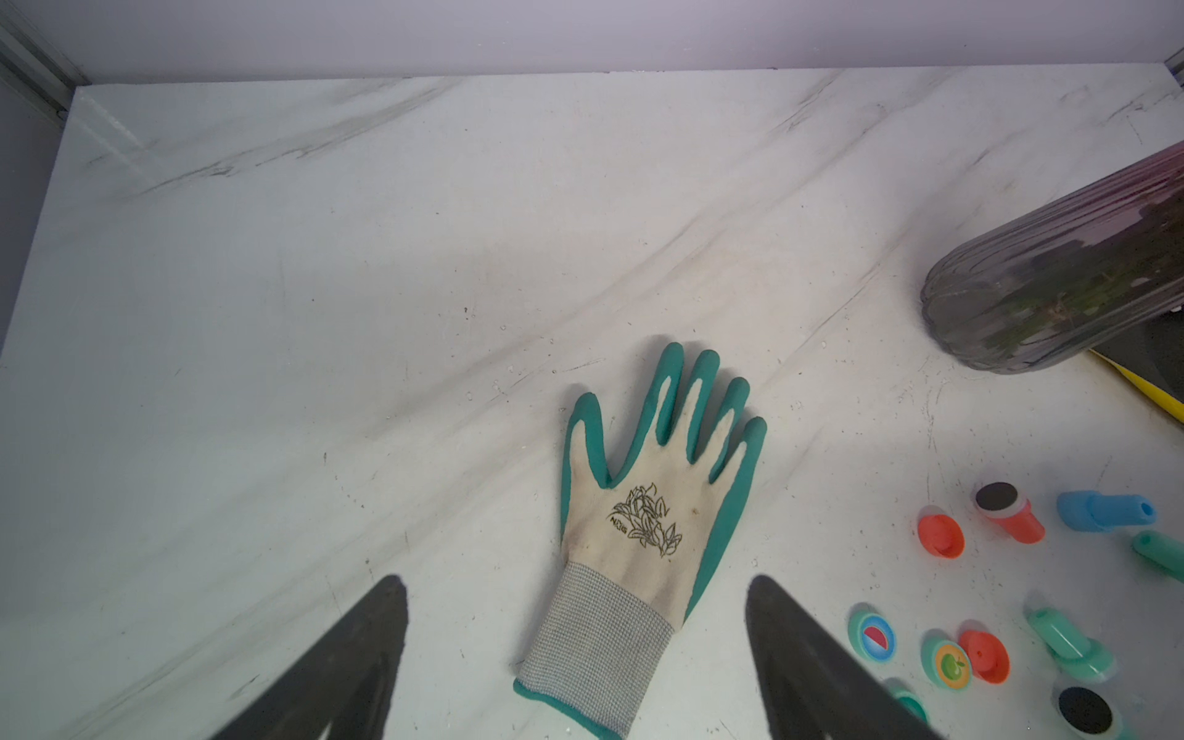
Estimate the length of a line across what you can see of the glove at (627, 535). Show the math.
True size ~ 10.2 cm
Edges: (561, 517), (719, 562)
Size in pixels = sqrt((719 - 561)**2 + (562 - 517)**2) = 164 px
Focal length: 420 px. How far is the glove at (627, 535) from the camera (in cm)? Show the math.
Distance from the camera = focal length * true size / size in pixels = 420 * 10.2 / 164 = 26.1 cm
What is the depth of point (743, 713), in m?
0.244
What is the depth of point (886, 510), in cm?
28.9
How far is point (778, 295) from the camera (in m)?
0.335
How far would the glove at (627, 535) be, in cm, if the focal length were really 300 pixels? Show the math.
Distance from the camera = focal length * true size / size in pixels = 300 * 10.2 / 164 = 18.7 cm
